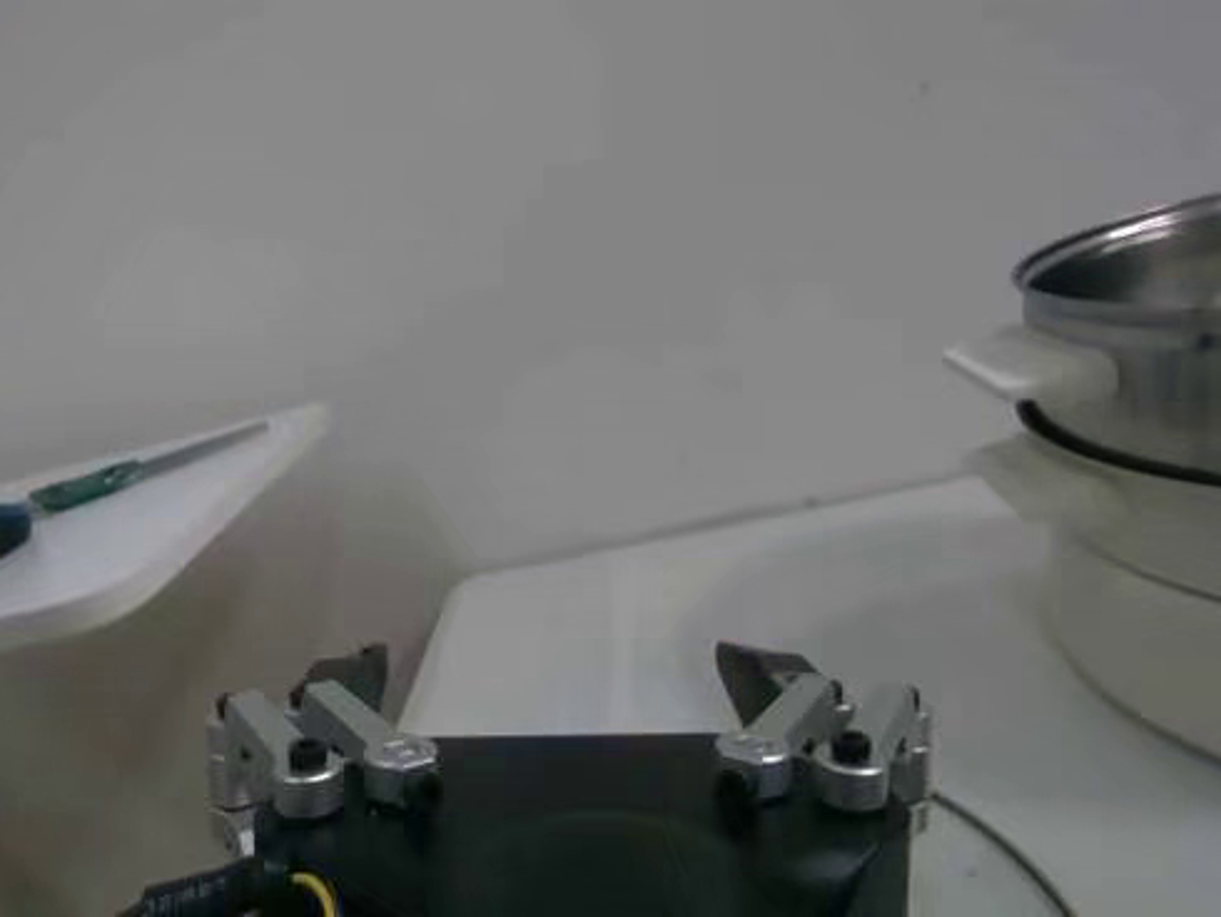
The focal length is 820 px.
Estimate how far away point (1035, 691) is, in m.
0.444
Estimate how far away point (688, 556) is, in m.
0.698
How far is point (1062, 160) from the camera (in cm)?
63.0
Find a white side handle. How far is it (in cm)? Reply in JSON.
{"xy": [1020, 365], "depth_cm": 37.4}
